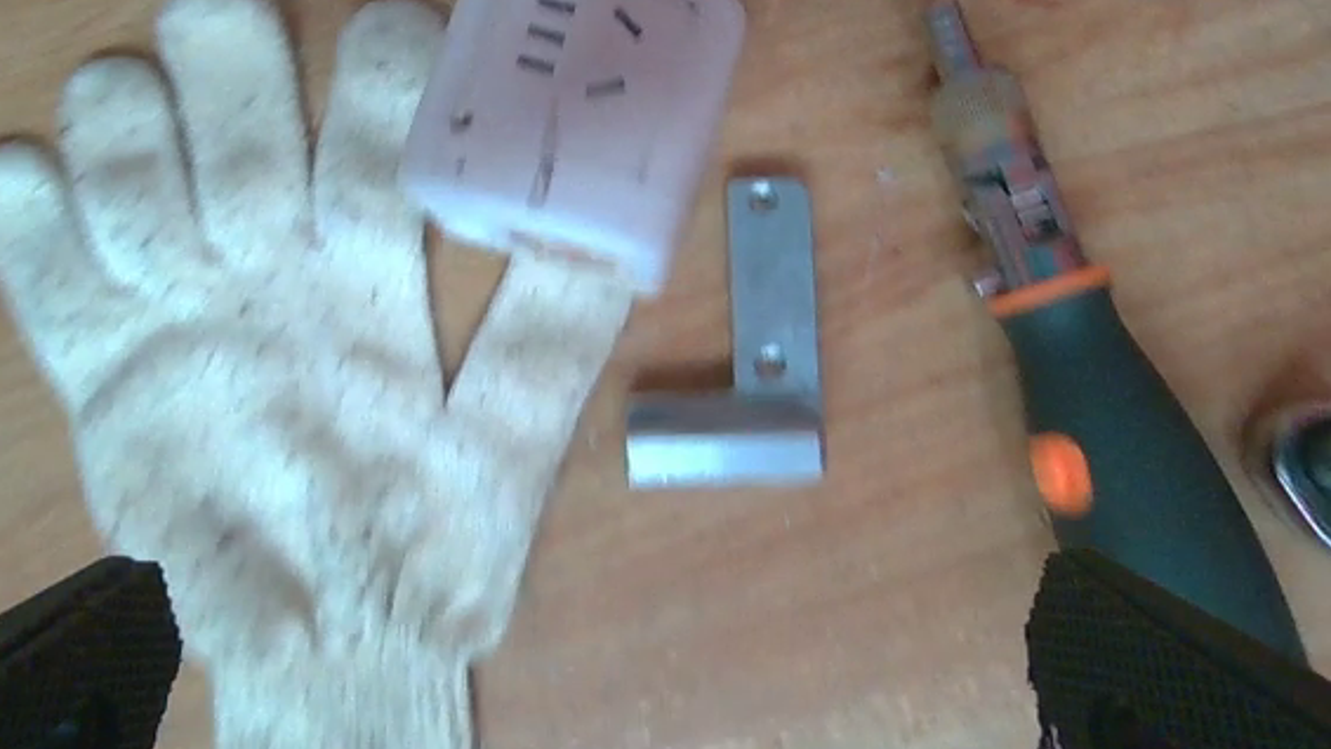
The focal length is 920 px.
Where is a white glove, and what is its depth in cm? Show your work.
Location: (295, 380)
Edges: (90, 510), (631, 301)
Size in the image = sqrt((631 - 90)^2 + (510 - 301)^2) = 580 px
True size: about 14.6 cm
Depth = focal length * true size / size in the image = 920 * 14.6 / 580 = 23.2 cm
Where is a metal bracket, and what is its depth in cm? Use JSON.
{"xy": [755, 345], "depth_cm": 21.8}
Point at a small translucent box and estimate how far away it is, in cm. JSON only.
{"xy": [573, 109], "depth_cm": 17.4}
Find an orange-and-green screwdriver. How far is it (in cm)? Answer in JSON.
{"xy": [1096, 427], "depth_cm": 19.3}
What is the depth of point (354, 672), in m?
0.221
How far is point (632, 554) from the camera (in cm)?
22.6
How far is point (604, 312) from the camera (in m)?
0.223
